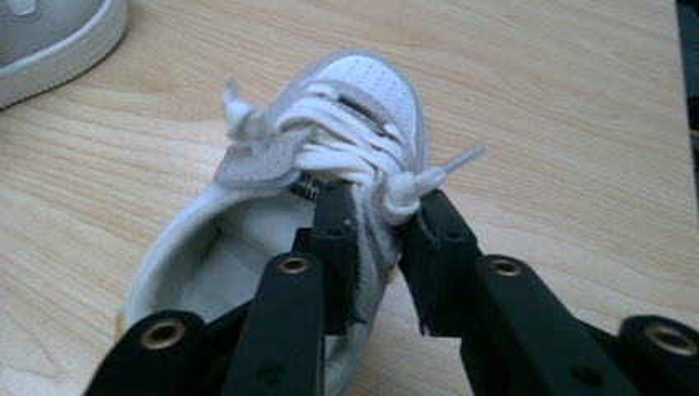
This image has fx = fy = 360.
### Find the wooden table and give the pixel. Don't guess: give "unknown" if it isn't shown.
[577, 106]

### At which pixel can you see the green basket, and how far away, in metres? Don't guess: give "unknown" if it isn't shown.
unknown

